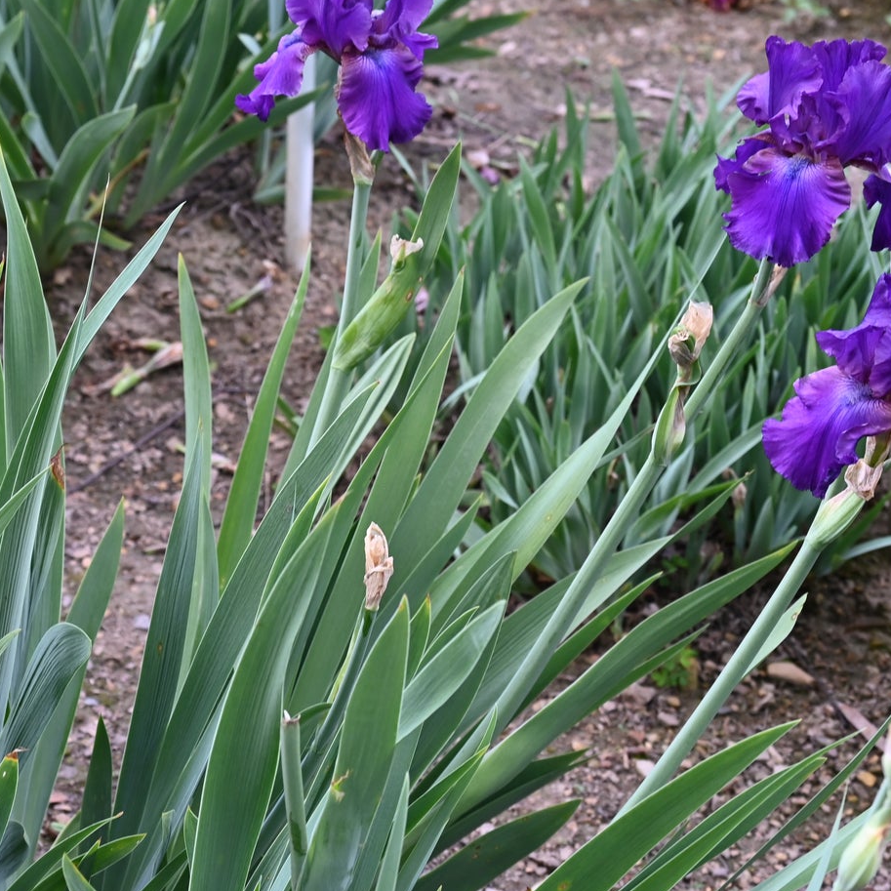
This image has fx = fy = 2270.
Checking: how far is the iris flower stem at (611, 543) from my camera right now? 1.034m.
